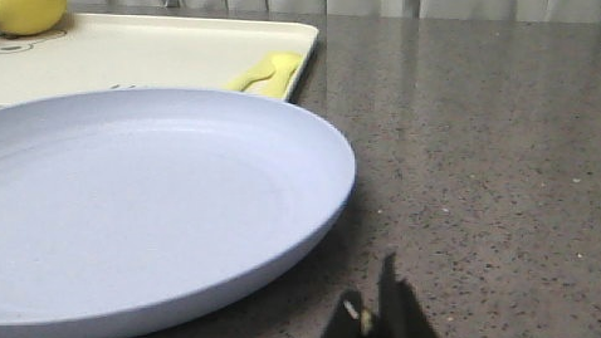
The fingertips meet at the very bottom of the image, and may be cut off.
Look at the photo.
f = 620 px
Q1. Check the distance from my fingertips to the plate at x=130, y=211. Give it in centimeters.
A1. 22.8 cm from the fingertips.

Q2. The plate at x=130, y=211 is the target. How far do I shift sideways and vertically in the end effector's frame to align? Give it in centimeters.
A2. Move 12.1 cm left and 5.9 cm down.

